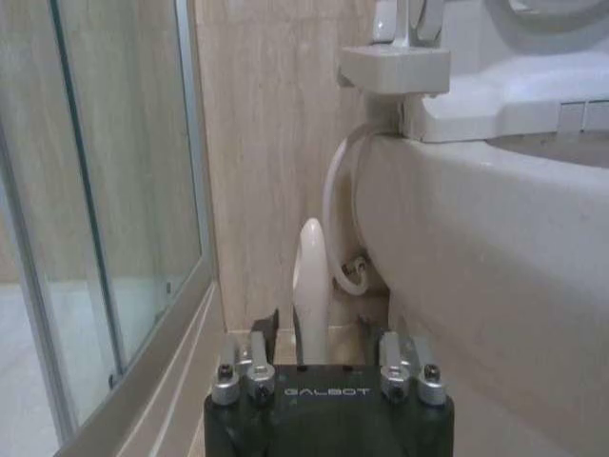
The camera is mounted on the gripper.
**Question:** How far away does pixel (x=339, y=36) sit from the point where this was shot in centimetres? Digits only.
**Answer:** 65.8

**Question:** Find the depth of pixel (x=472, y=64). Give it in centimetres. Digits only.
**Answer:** 40.4

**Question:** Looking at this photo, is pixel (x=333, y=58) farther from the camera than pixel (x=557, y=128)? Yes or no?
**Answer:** Yes.

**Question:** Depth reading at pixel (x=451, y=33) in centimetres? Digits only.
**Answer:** 40.1

